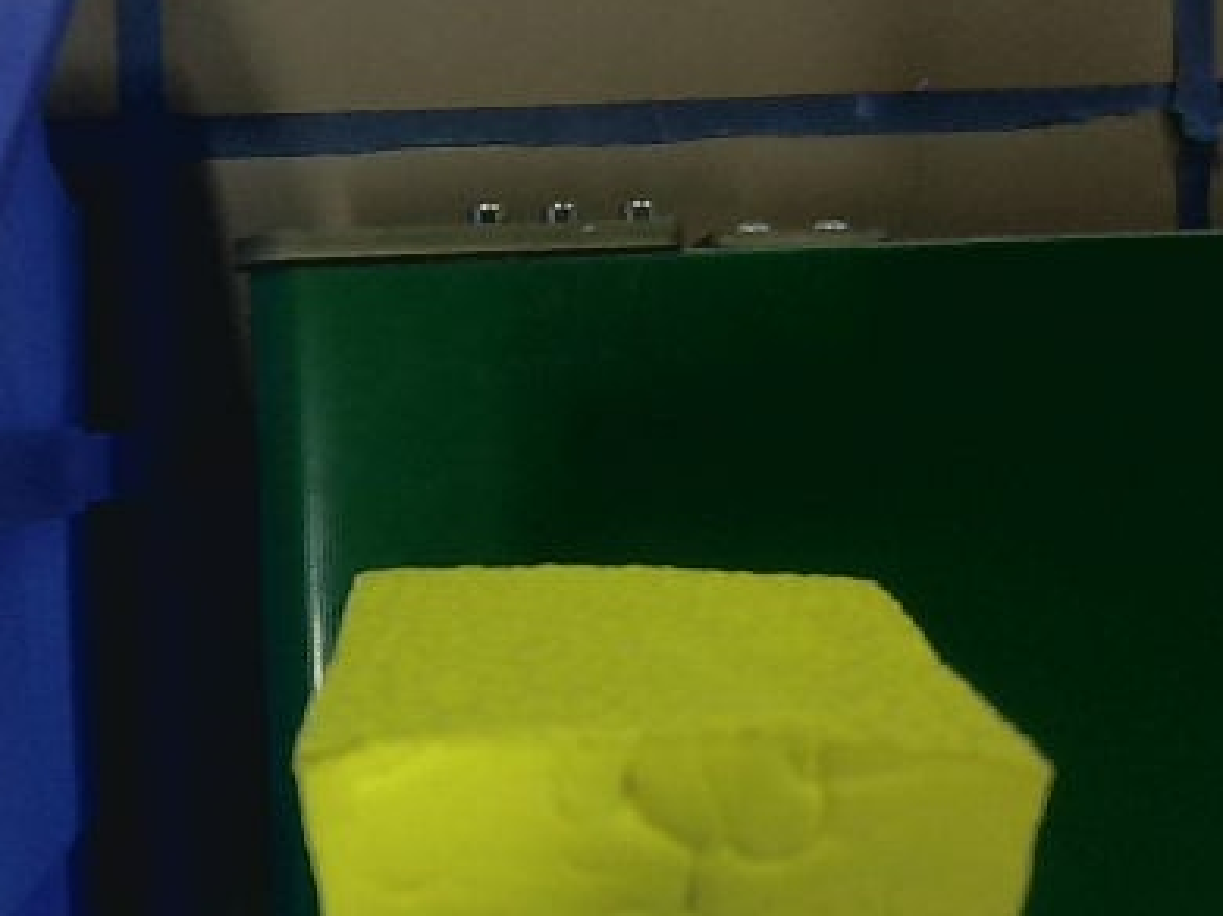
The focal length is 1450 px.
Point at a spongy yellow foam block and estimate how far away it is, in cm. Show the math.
Pixel: (672, 839)
Edge pixels: (315, 867), (1027, 867)
Span in pixels = 1027 - 315 = 712 px
True span: about 5.5 cm
Depth = focal length * true span / span in pixels = 1450 * 5.5 / 712 = 11.2 cm
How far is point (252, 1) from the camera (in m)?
0.329
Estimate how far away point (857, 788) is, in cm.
11.0
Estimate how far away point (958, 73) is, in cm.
33.3
